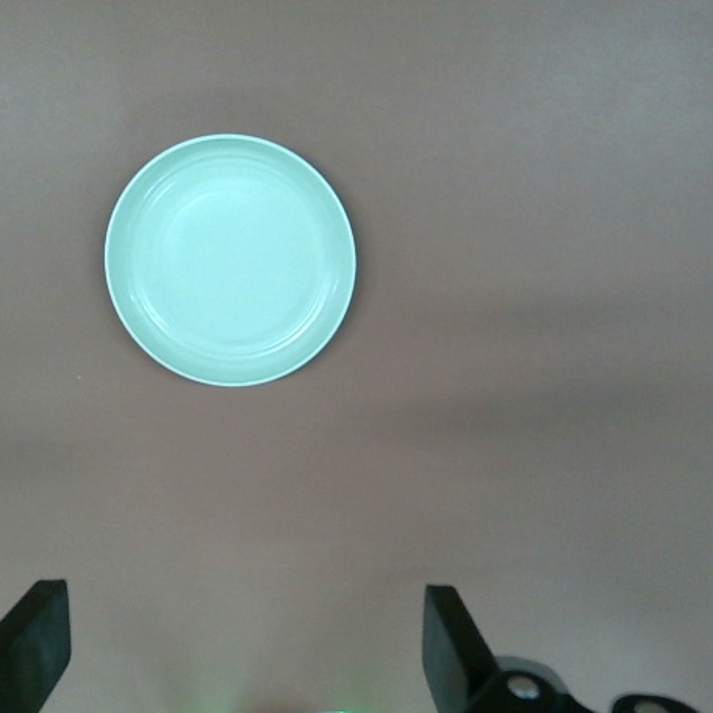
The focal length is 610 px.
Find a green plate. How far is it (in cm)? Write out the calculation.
Pixel: (230, 260)
Edges: (103, 261), (357, 261)
Span in the image = 357 − 103 = 254 px
Physical span ≈ 20.0 cm
Distance from the camera = focal length × physical span ÷ span in the image = 610 × 20.0 ÷ 254 = 48.0 cm
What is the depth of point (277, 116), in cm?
46.9
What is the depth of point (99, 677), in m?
0.636
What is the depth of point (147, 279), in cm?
49.7
